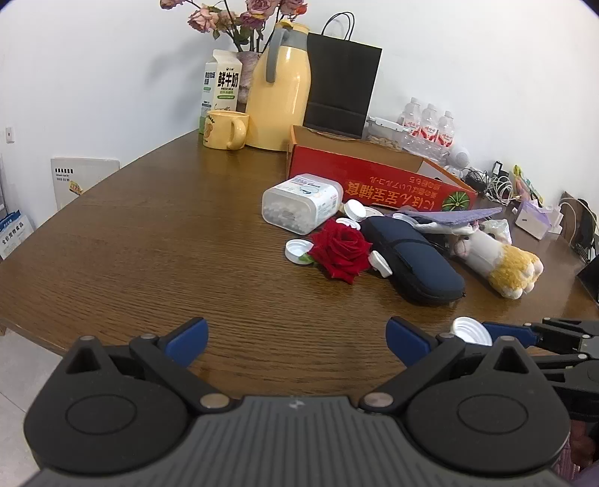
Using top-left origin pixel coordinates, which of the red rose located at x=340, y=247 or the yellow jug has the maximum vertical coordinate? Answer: the red rose
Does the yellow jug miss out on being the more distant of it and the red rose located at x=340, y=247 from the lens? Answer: no
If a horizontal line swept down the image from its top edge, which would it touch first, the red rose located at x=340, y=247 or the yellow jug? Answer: the yellow jug
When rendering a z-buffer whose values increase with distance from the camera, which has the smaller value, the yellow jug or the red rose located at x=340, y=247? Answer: the red rose
